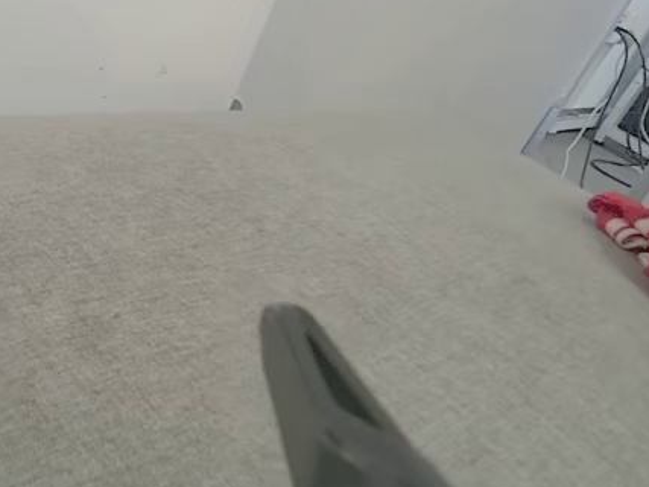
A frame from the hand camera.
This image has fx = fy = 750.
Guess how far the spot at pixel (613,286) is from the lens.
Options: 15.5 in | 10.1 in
15.5 in
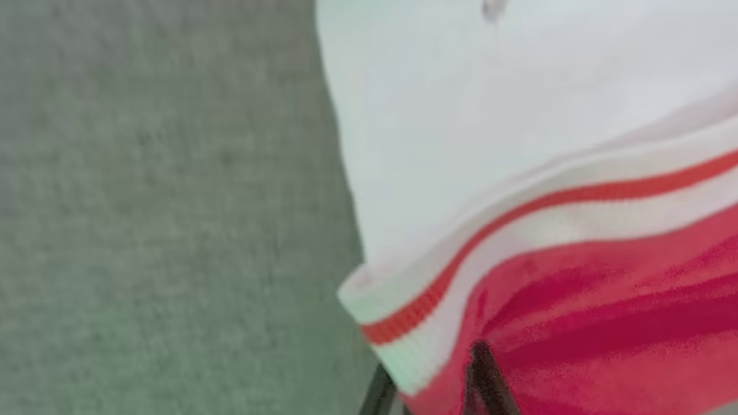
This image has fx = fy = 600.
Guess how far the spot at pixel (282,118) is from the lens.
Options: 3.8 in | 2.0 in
3.8 in
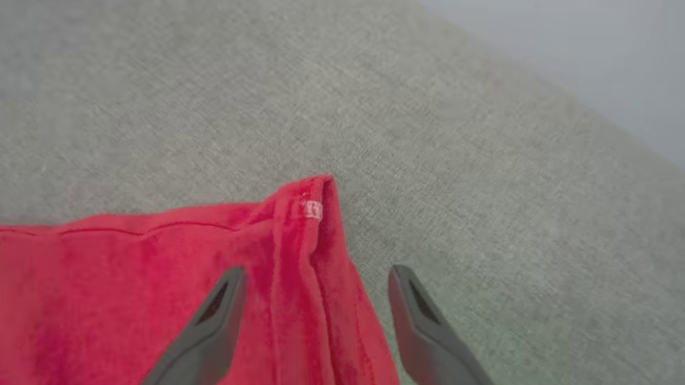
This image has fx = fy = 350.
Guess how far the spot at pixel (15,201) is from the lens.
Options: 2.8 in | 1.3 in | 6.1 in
6.1 in
